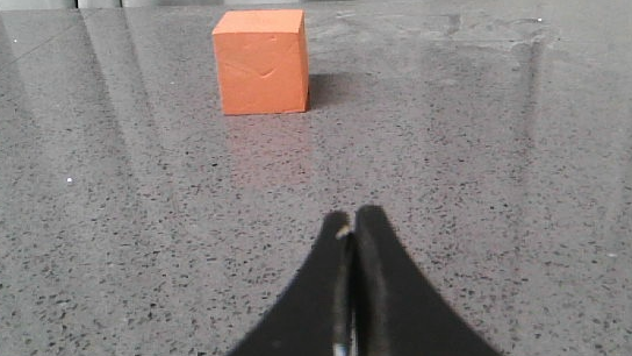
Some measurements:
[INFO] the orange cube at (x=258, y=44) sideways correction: 7 cm to the left
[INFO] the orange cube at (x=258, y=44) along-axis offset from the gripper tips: 28 cm
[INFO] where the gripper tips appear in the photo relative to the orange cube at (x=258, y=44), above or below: below
